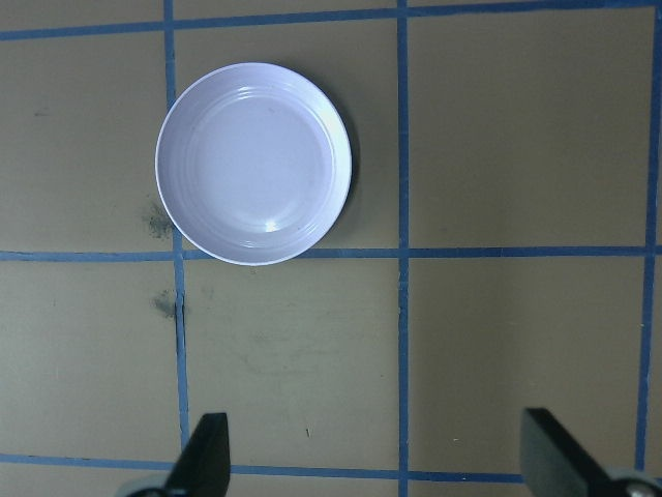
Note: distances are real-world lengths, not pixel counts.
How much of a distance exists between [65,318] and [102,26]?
1.056ft

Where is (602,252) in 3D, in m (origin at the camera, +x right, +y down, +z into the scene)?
(0.264, 0.006, 0.475)

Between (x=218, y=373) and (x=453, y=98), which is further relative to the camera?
(x=218, y=373)

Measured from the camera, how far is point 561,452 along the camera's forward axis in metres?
0.12

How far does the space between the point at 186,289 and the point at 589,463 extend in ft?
1.53

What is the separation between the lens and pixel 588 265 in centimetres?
47.8

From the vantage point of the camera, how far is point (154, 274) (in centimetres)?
52.3

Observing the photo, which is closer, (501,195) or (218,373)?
(501,195)

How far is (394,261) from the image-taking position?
0.50 m

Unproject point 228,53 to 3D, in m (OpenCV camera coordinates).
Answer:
(-0.113, -0.200, 0.497)

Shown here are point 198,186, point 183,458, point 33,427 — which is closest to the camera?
point 183,458

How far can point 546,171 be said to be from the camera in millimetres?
475

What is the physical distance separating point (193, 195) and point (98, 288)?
154 mm

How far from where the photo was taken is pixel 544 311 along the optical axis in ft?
1.59

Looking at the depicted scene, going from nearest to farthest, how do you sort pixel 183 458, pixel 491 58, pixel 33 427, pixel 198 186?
pixel 183 458
pixel 491 58
pixel 198 186
pixel 33 427

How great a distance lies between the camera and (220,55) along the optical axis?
19.59 inches

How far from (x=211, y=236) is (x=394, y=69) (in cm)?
25.3

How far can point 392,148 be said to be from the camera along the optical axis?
0.49 metres

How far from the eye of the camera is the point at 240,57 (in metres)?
0.50

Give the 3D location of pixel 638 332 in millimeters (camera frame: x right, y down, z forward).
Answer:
(303, 87, 478)

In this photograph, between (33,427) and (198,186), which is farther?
(33,427)

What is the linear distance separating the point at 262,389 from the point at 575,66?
0.46 metres

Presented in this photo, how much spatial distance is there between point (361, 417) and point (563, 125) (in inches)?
14.28
